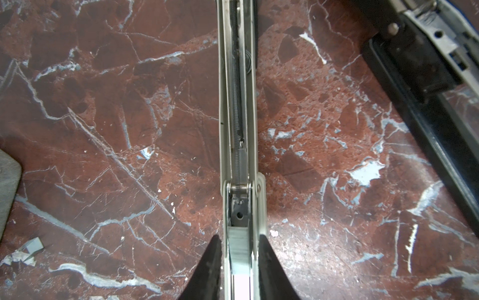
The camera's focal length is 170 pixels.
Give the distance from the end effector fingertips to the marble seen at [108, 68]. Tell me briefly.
0.175 metres.

